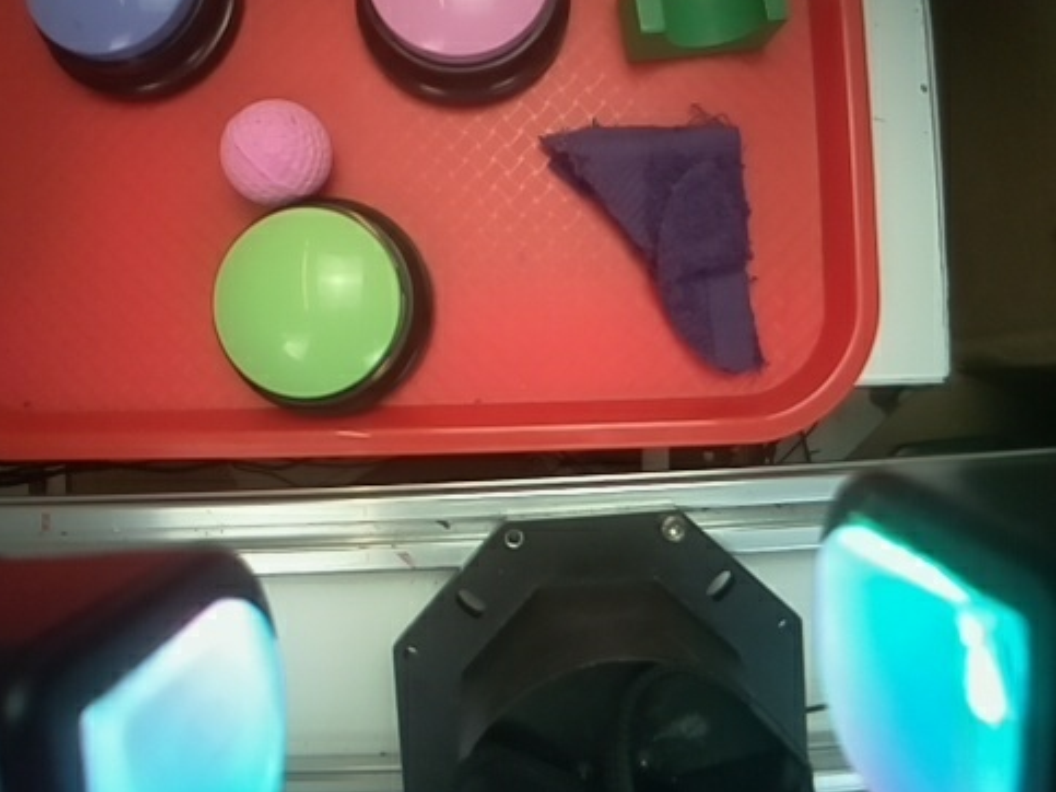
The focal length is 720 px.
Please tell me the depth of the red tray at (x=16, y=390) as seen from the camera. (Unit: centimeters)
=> Around 28.9 centimeters.
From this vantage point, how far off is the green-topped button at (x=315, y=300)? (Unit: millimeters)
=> Roughly 258 millimeters from the viewpoint.
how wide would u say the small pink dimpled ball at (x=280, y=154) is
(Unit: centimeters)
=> Looks like 4.0 centimeters.
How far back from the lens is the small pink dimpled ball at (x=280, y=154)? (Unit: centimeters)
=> Maybe 25.6 centimeters.
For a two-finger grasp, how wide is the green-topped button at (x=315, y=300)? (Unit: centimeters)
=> 7.7 centimeters wide.
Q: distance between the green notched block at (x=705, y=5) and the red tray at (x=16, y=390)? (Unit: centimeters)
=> About 32.3 centimeters apart.
